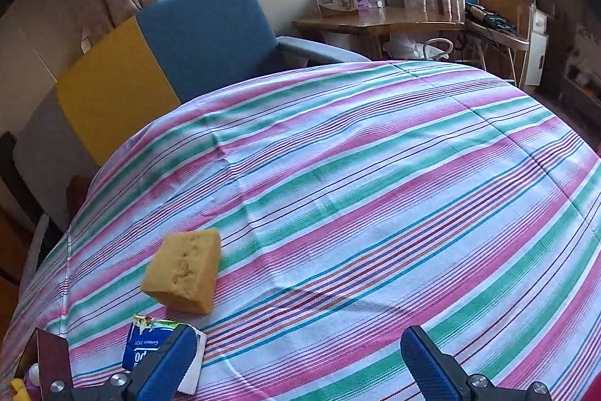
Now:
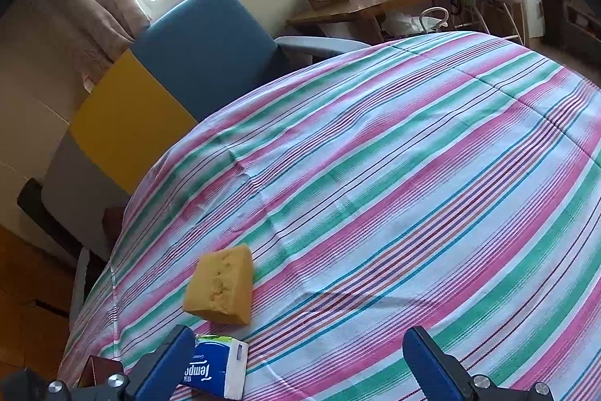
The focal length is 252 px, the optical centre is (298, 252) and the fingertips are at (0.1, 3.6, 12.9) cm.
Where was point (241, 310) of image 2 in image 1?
[203, 297]
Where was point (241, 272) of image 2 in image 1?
[209, 257]
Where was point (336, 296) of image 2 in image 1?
[307, 295]
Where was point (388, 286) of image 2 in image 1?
[363, 290]
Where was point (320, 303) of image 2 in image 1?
[289, 300]
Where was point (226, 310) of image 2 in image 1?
[189, 295]
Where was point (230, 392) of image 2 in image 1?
[184, 385]
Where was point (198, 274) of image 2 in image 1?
[161, 254]
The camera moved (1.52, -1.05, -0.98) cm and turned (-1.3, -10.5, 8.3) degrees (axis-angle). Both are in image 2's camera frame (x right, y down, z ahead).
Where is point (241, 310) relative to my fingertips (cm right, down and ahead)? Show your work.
Same point in image 1: (203, 297)
Lens distortion: too large to triangulate
Estimated depth: about 20.7 cm
Right of the camera: about -4.9 cm
Down from the camera: about 4.9 cm
Offset = (right, down, depth) - fingertips = (-4.9, 4.9, 20.7) - (0.1, 3.6, 12.9) = (-5.0, 1.3, 7.8) cm
Between the fingers? no
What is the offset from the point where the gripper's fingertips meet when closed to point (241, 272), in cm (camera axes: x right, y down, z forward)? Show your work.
Same point in image 1: (209, 257)
Lens distortion: too large to triangulate
Estimated depth: about 21.8 cm
Right of the camera = (x - centre x) * depth / focal length = (241 - 298) * 21.8 / 252 = -4.9 cm
Down from the camera = (y - centre y) * depth / focal length = (272 - 252) * 21.8 / 252 = 1.7 cm
Offset = (right, down, depth) - fingertips = (-4.9, 1.7, 21.8) - (0.1, 3.6, 12.9) = (-5.0, -1.9, 8.9) cm
Between the fingers? no
